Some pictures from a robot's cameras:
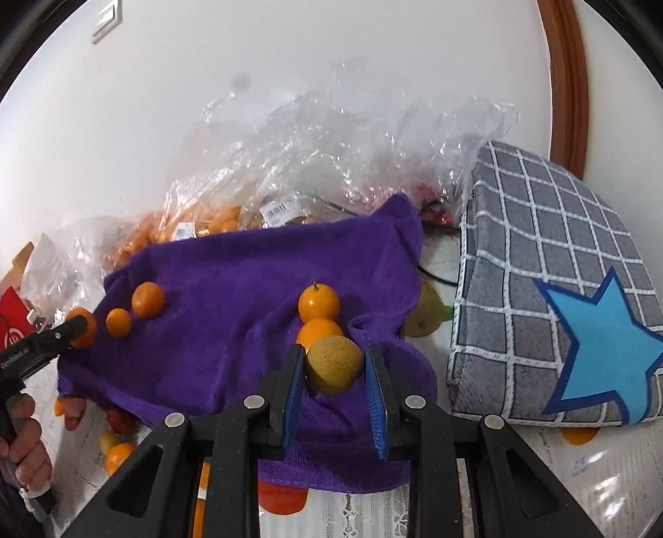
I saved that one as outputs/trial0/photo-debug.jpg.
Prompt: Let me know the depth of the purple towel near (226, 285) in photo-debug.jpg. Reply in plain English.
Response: Somewhere near 26.1 cm.

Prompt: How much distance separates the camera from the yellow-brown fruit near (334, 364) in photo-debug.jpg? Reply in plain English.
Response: The camera is 10.3 cm from the yellow-brown fruit near (334, 364) in photo-debug.jpg.

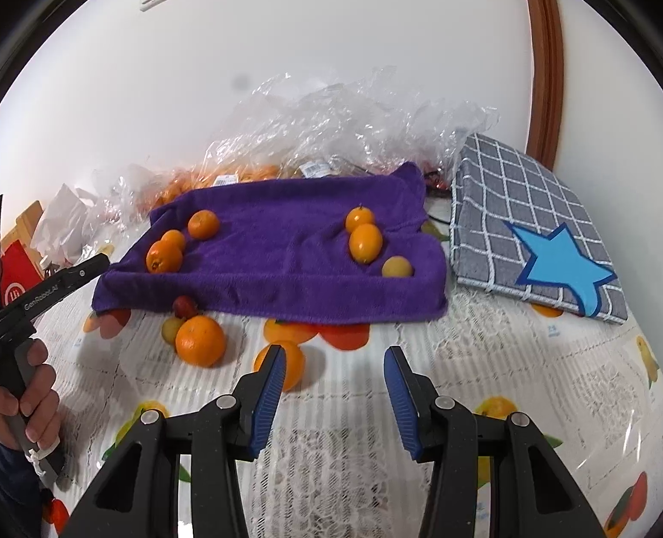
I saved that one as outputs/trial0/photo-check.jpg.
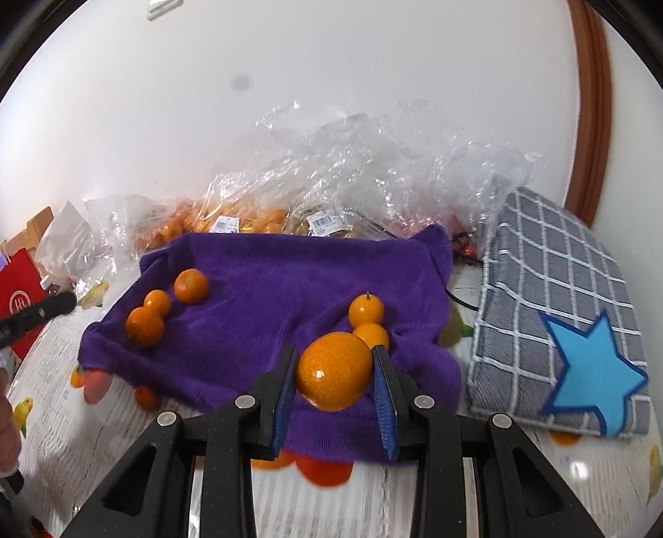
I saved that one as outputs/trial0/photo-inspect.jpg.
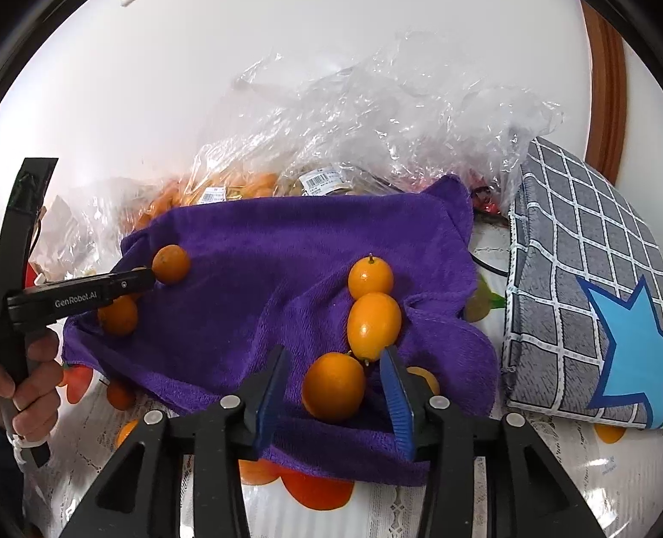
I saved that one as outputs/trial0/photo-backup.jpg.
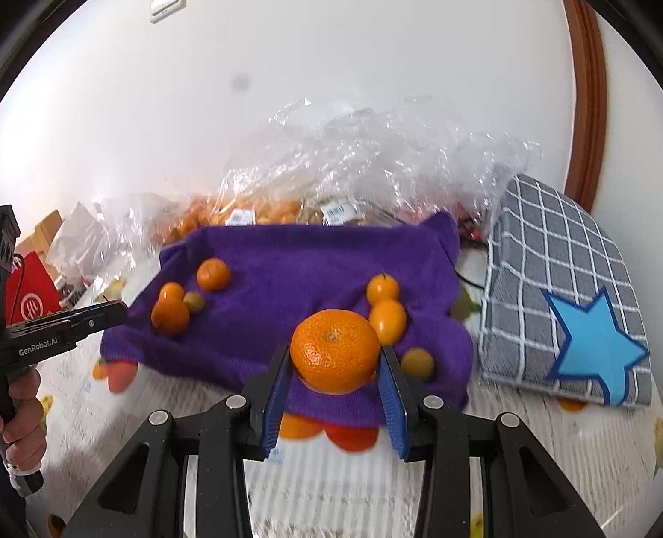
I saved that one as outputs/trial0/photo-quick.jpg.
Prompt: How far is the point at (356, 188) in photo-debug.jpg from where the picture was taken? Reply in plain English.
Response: About 29.4 cm.

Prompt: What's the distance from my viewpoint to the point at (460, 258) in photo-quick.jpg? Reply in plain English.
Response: Maybe 31.0 cm.

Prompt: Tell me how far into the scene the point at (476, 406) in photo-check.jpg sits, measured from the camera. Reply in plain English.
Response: 14.0 cm from the camera.

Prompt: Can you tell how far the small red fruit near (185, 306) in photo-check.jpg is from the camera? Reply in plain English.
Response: I'd say 20.3 cm.

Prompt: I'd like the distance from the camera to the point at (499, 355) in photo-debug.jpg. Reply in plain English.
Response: It's roughly 13.2 cm from the lens.

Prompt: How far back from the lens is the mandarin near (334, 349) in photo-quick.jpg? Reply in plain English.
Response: About 10.2 cm from the camera.

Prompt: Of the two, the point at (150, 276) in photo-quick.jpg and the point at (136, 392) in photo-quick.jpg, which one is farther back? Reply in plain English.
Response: That's the point at (150, 276) in photo-quick.jpg.

